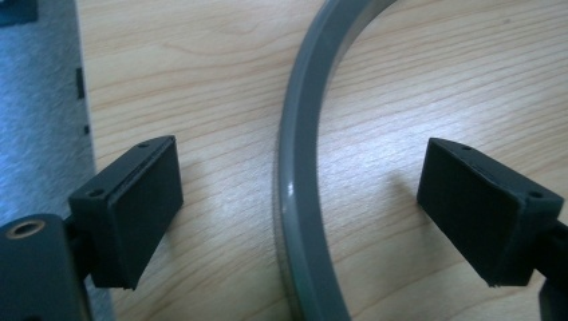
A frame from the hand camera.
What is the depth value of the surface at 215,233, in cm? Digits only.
9.7

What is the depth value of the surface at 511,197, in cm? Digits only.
6.1

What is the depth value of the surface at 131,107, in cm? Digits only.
11.1

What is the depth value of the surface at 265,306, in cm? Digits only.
9.0

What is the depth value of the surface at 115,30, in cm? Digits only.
12.2

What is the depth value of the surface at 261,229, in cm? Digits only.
9.8

